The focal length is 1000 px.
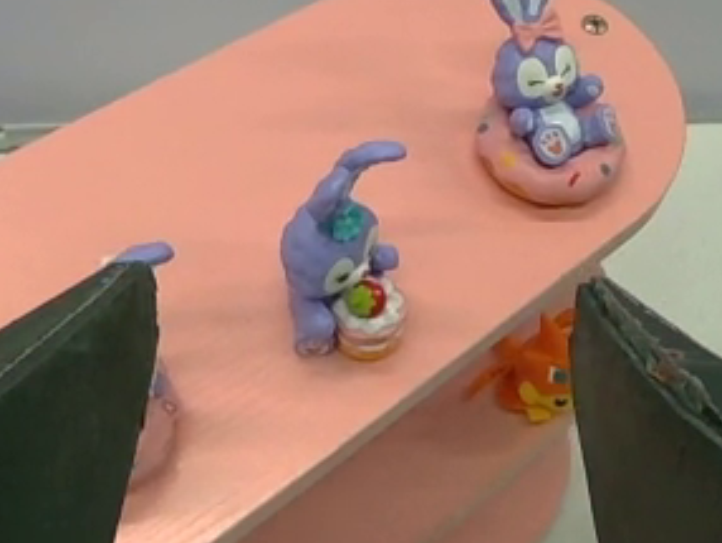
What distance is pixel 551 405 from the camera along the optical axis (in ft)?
1.63

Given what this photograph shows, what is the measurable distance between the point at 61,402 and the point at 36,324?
0.01 m

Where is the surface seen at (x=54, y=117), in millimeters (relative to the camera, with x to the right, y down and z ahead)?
(-284, -143, 919)

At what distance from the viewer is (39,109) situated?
0.91 m

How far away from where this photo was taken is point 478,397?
53.0cm

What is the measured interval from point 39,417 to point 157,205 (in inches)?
11.48

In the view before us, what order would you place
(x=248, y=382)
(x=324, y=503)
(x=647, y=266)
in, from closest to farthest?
(x=248, y=382) < (x=324, y=503) < (x=647, y=266)

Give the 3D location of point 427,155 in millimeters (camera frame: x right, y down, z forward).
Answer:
(28, -49, 411)

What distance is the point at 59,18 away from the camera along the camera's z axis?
32.43 inches

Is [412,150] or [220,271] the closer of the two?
[220,271]

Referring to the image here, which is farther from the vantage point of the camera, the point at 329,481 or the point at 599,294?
the point at 329,481

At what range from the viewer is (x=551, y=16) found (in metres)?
0.38

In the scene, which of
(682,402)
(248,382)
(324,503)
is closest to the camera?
(682,402)

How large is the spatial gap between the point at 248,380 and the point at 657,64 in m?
0.24

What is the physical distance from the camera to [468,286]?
14.89 inches

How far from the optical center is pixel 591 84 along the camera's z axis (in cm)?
39.3

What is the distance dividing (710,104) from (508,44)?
624 mm

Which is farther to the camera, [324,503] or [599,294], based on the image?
[324,503]

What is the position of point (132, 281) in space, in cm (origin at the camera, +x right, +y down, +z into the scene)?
(-3.2, 0.1, 14.1)

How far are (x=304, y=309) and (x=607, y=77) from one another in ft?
0.64

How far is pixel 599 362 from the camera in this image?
0.13m

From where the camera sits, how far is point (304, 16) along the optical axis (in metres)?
0.45

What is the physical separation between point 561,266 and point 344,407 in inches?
4.07
